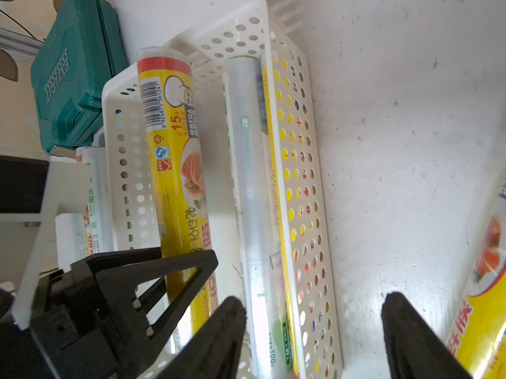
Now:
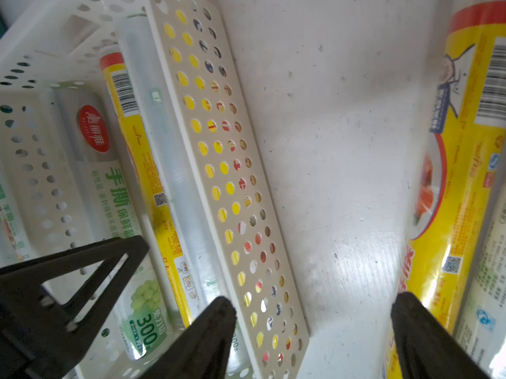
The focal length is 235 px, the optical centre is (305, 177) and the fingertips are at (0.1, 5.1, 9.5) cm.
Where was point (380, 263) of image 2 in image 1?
[428, 312]
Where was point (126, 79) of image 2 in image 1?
[220, 104]
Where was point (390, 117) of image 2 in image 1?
[456, 174]
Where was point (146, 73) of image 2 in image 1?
[241, 103]
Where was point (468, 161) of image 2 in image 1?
out of view
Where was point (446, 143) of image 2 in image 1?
out of view
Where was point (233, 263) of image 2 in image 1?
[297, 281]
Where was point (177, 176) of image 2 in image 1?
[249, 192]
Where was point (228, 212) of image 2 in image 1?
[297, 233]
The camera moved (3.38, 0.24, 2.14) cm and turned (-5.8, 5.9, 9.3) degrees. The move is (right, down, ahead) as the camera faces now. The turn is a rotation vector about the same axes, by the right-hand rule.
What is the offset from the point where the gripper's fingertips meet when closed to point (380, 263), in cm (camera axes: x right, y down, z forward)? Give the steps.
Same point in image 1: (428, 312)
Lens distortion: small
Without the rotation = (428, 312) rotated by (5.8, -5.9, -9.3) degrees = (410, 259)
Shift in x = 410 − 380 = 30 px
Pixels from centre = 410 − 305 = 105 px
Depth = (focal length × move right − pixels from centre × move ahead) ÷ shift = (235 × 3.38 − 105 × 2.14) ÷ 30 = (794.3 − 224.7) ÷ 30 = 569.6 ÷ 30 = 19.0 cm
Right of the camera ≈ 6.0 cm
Down from the camera ≈ 6.4 cm
Offset = (right, down, depth) − fingertips = (6.0, 6.4, 19.0) − (0.1, 5.1, 9.5) = (5.9, 1.3, 9.5) cm
Would the fingertips close on that exact spot? no
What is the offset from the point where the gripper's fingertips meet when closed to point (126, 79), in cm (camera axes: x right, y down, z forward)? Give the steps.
Same point in image 1: (220, 104)
Lens distortion: small
Without the rotation = (220, 104) rotated by (5.8, -5.9, -9.3) degrees = (174, 91)
Shift in x = 174 − 126 = 48 px
Pixels from centre = 174 − 305 = -131 px
Depth = (focal length × move right − pixels from centre × move ahead) ÷ shift = (235 × 3.38 − (-131) × 2.14) ÷ 48 = (794.3 − (-280.34)) ÷ 48 = 1074.64 ÷ 48 = 22.4 cm
Right of the camera ≈ -17.2 cm
Down from the camera ≈ -8.7 cm
Offset = (right, down, depth) − fingertips = (-17.2, -8.7, 22.4) − (0.1, 5.1, 9.5) = (-17.3, -13.8, 12.9) cm
Would the fingertips close on that exact spot? no
